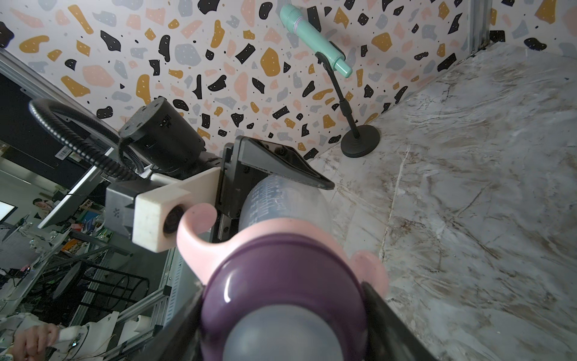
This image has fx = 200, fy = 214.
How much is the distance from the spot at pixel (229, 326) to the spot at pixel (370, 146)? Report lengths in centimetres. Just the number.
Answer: 58.8
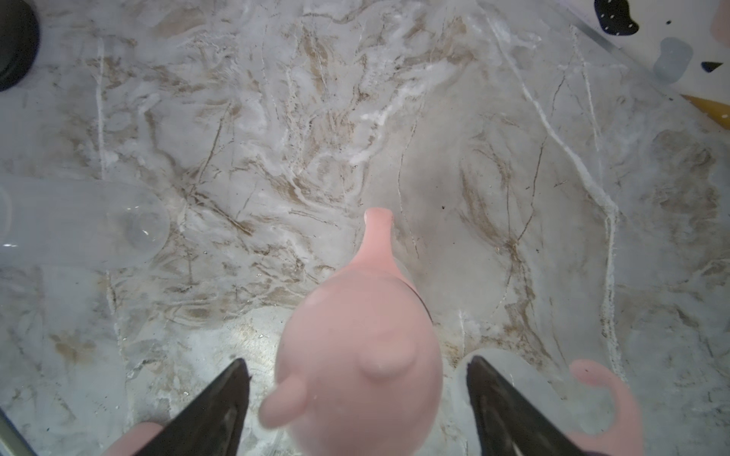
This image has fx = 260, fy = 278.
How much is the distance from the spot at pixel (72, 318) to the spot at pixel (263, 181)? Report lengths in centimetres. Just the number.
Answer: 26.0
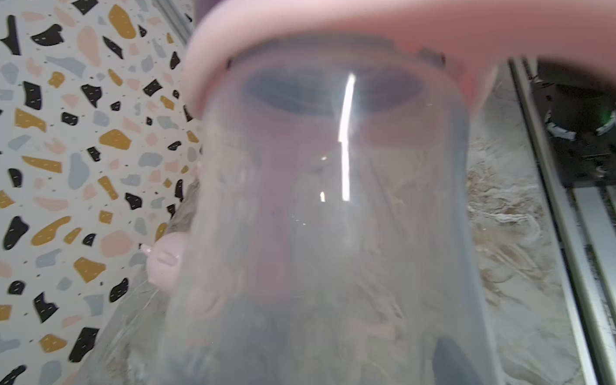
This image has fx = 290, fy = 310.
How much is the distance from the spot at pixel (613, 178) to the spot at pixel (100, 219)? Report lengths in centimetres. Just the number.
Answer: 82.2
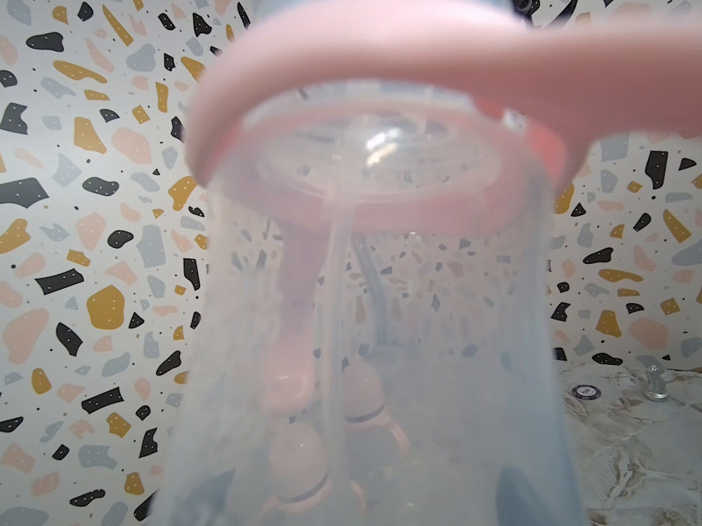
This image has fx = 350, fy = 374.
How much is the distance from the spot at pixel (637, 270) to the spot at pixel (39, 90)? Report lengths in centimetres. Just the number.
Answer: 102.0
